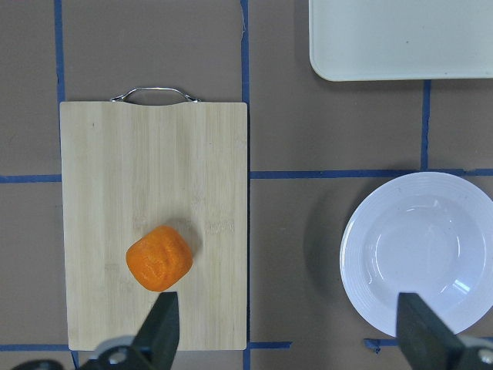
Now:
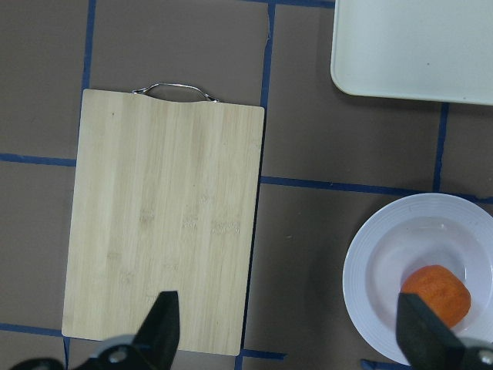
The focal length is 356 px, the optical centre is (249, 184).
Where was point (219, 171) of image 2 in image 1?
[208, 171]
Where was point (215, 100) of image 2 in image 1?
[196, 100]
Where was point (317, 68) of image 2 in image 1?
[296, 57]
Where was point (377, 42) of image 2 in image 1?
[353, 24]
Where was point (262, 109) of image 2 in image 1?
[244, 104]
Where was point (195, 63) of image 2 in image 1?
[171, 64]
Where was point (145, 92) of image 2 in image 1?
[123, 98]
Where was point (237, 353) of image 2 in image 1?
[244, 347]
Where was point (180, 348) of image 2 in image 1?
[187, 348]
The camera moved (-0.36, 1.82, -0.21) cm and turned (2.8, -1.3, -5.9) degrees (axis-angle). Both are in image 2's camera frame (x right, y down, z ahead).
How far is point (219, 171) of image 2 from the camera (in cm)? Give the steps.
In image 1: (208, 171)
Lens distortion: small
With the camera's turn undone = (208, 171) rotated by (-2.8, 1.3, 5.9) degrees = (217, 185)
Parallax in y = 185 - 171 = 14 px
Pixels from centre = 185 - 184 = 1 px
Depth = (focal length · move down - pixels from centre · move ahead) / parallax = (356 · 1.82 - 1 · (-0.21)) / 14 = (647.92 - (-0.21)) / 14 = 648.13 / 14 = 46.3 cm
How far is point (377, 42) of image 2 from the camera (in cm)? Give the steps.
In image 1: (353, 24)
Lens distortion: small
With the camera's turn undone = (353, 24) rotated by (-2.8, 1.3, 5.9) degrees = (375, 55)
Parallax in y = 55 - 42 = 13 px
Pixels from centre = 55 - 184 = -129 px
Depth = (focal length · move down - pixels from centre · move ahead) / parallax = (356 · 1.82 - (-129) · (-0.21)) / 13 = (647.92 - 27.09) / 13 = 620.83 / 13 = 47.8 cm
